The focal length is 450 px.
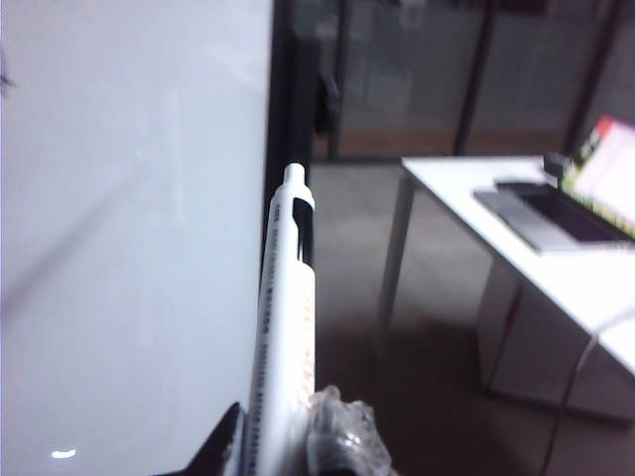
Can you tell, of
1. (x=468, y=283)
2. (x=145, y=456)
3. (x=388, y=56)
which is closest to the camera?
(x=145, y=456)

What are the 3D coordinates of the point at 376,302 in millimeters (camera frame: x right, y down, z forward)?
(232, 289, 1958)

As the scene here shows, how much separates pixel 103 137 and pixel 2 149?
0.066m

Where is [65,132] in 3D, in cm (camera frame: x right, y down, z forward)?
(-18.1, -7.3, 32.0)

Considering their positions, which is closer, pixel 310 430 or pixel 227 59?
pixel 310 430

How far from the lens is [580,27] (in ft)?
10.327

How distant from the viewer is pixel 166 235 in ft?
1.243

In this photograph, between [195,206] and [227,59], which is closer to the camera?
[227,59]

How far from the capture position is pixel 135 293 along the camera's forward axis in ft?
1.298

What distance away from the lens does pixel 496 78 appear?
3209mm

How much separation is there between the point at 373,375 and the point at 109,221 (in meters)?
1.379

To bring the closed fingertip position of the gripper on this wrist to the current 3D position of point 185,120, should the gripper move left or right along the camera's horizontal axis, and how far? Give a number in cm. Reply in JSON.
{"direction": "left", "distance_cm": 9.5}

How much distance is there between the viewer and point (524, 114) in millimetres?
3393

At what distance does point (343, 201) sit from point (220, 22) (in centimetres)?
252.6

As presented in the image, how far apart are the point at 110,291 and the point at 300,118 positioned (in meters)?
0.217

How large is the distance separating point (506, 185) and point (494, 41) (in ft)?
7.625

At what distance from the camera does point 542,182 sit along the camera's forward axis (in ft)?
4.104

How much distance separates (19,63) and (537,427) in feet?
5.311

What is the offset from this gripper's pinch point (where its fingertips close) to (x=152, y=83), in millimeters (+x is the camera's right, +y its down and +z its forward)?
(-113, -146, 227)

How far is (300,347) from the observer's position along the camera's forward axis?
102 millimetres

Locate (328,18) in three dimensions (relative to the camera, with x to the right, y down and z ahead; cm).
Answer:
(3.5, -133.2, 276.5)

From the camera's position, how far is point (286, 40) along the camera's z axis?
33.2 cm

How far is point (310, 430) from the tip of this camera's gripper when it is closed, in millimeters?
12

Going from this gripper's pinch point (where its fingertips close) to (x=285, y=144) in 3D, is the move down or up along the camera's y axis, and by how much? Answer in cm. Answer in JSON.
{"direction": "up", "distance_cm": 11.2}

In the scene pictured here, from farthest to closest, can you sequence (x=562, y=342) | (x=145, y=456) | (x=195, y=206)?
(x=562, y=342), (x=145, y=456), (x=195, y=206)

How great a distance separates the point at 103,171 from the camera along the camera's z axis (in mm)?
340

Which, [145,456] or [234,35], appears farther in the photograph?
[145,456]
